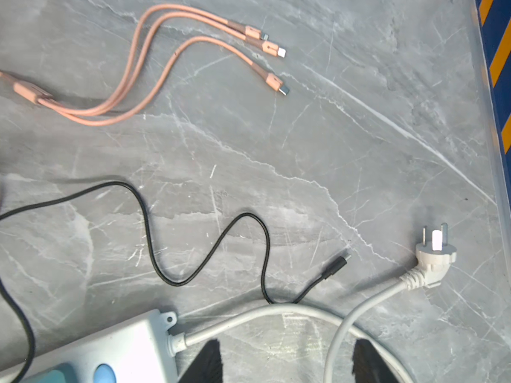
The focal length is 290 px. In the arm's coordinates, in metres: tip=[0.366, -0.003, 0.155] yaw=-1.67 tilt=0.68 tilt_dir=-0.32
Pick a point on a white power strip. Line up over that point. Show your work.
White power strip: at (131, 346)
Going straight down, the gripper lands at: (258, 294)
Gap right in the image ≈ -0.085 m
Gap up in the image ≈ -0.026 m
Image right, in the arm's axes = (cos(yaw), sin(yaw)) = (cos(-1.67), sin(-1.67)) = (-0.099, -0.995)
Image up, in the arm's axes = (-sin(yaw), cos(yaw)) = (0.995, -0.099)
Move = gap right · image right + gap up · image up = -0.085 · (-0.099, -0.995) + (-0.026) · (0.995, -0.099) = (-0.017, 0.087) m
Goal = tip + move = (0.366, -0.003) + (-0.017, 0.087) = (0.349, 0.084) m
Length of the move = √((-0.017)² + 0.087²) = 0.089 m
Lined up to begin with (within 0.02 m)? 0.089 ≥ 0.02, so no
